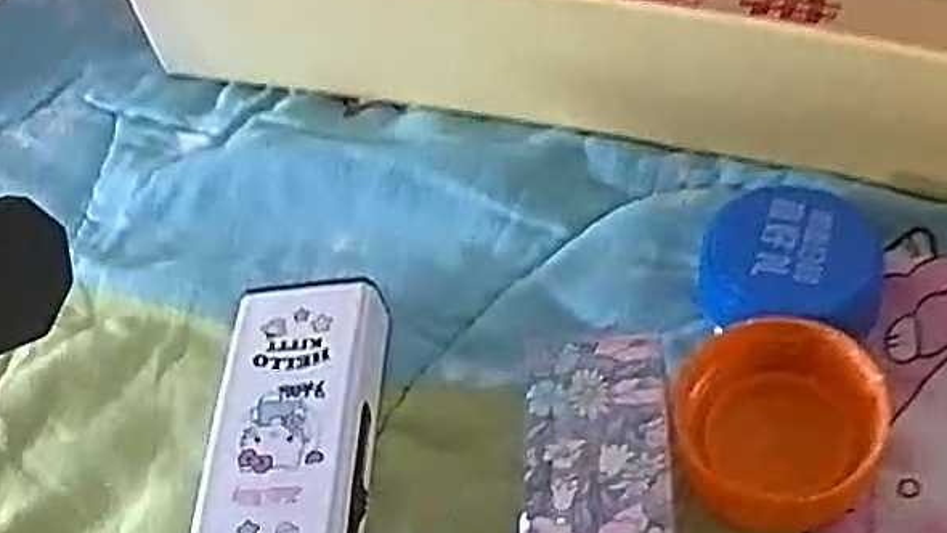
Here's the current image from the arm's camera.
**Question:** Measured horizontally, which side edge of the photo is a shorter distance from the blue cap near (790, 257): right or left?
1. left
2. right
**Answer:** 2. right

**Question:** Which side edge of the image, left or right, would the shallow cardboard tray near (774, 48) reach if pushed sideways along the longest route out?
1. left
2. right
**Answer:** 1. left

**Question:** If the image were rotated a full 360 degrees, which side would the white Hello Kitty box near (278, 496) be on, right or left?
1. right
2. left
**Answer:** 2. left

